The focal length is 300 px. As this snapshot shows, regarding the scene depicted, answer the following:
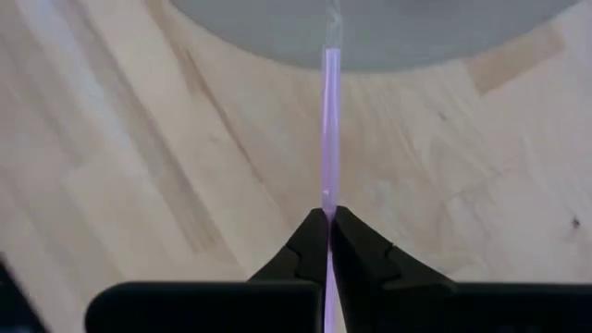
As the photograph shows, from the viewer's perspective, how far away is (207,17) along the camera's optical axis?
191 millimetres

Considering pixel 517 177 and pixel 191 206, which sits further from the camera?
pixel 191 206

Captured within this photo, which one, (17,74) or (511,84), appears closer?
(511,84)

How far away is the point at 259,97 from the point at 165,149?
0.08m

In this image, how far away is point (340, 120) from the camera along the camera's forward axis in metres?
0.19

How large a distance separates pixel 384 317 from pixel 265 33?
0.581 ft

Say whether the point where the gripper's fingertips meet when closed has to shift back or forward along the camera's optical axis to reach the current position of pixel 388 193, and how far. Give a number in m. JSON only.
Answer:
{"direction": "forward", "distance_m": 0.082}

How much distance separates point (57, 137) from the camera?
0.735ft

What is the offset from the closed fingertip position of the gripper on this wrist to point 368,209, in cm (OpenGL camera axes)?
(3.5, -0.9, -8.5)

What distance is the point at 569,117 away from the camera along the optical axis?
16.7 centimetres

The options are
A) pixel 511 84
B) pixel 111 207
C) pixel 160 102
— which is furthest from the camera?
pixel 111 207

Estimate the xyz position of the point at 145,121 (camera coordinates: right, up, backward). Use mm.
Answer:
(-108, 33, -210)

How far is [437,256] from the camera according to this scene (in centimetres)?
19.2

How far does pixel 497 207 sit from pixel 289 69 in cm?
15.4

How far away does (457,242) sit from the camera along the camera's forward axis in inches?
7.43

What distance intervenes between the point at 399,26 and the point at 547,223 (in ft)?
0.48

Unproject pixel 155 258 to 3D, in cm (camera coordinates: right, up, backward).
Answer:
(-10.9, -6.9, -22.6)

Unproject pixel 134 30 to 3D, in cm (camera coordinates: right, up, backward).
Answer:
(-11.2, 9.3, -20.1)

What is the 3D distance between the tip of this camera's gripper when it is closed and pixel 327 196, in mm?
88

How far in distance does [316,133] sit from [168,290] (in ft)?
0.54

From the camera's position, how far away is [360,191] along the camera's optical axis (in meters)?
0.19

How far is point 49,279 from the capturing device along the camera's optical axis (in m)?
0.25

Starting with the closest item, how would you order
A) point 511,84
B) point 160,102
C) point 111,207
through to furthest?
point 511,84 → point 160,102 → point 111,207

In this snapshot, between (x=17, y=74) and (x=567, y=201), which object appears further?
(x=17, y=74)

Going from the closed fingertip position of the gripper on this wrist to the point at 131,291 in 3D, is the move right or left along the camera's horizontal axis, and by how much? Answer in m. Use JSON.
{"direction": "left", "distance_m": 0.030}

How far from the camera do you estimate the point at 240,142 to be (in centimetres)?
20.1

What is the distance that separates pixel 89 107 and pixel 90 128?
0.58 inches
